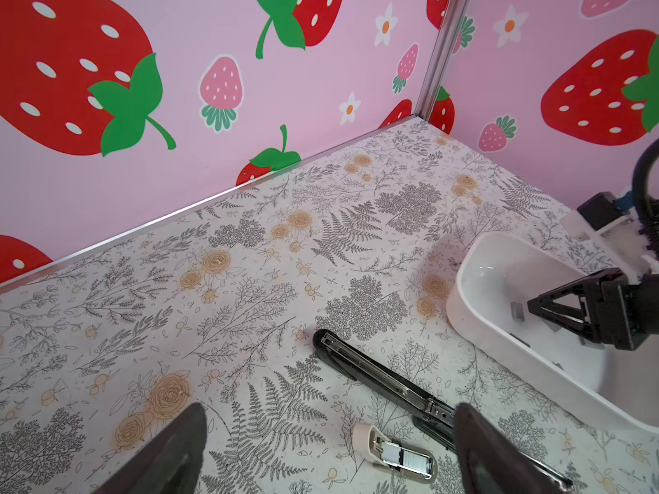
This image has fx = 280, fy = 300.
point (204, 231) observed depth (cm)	44
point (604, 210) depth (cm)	29
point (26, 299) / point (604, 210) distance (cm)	68
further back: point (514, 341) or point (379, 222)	point (379, 222)
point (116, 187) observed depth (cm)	40
